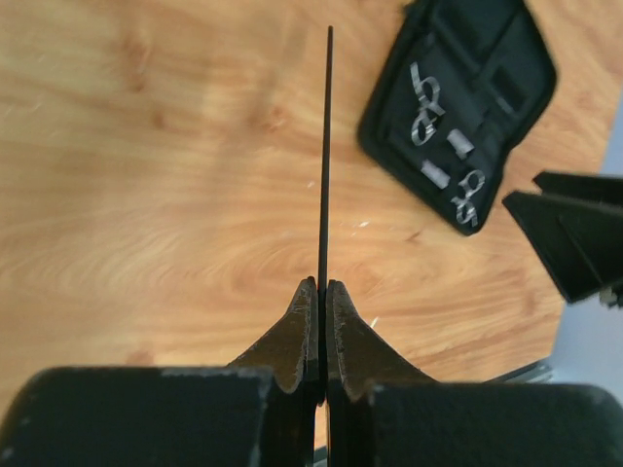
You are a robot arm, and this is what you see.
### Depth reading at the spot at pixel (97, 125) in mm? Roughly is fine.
214 millimetres

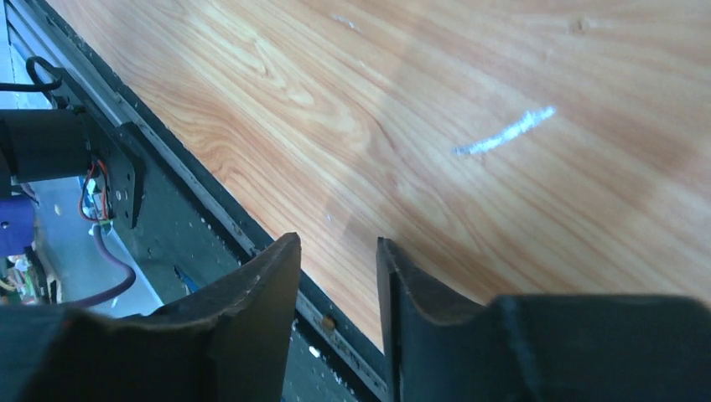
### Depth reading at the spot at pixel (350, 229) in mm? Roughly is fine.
163 millimetres

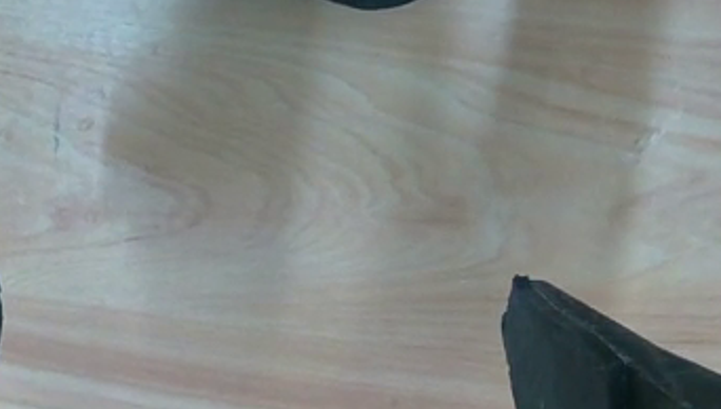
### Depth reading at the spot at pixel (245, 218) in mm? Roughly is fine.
177 millimetres

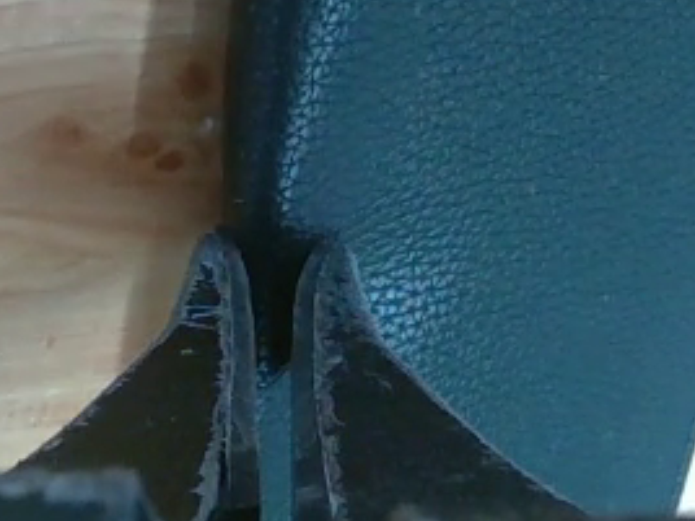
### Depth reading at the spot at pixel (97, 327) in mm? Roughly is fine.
152 millimetres

